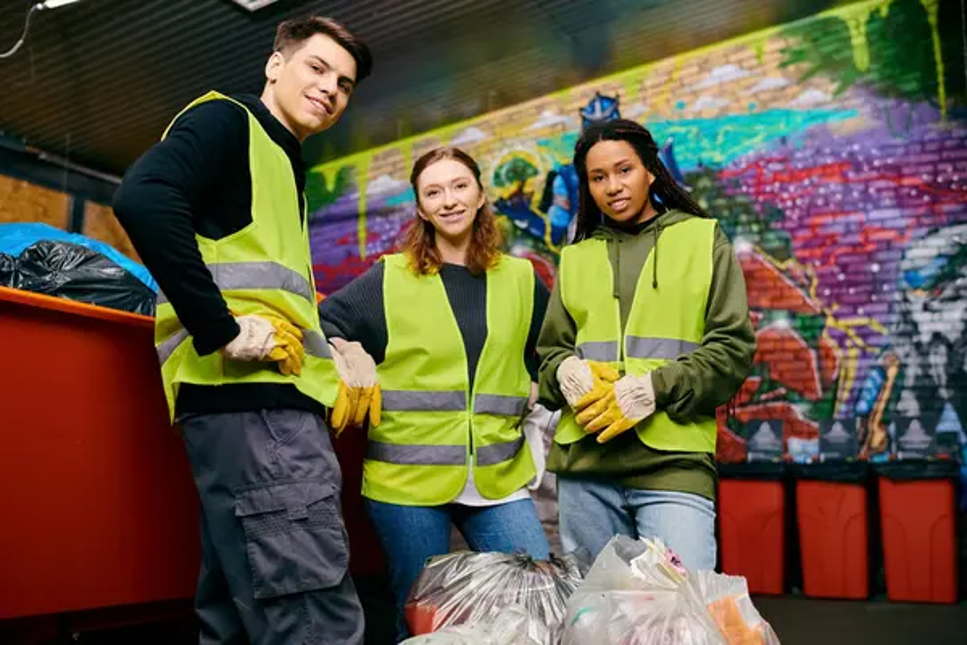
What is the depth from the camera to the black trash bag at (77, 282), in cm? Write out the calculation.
Edge pixels: (1, 256), (150, 288)
True size across the line of sight: about 41.3 cm
Size in pixels = sqrt((150 - 1)^2 + (288 - 256)^2) = 152 px
Focal length: about 800 px
Distance from the camera = focal length * true size / size in pixels = 800 * 41.3 / 152 = 217.4 cm
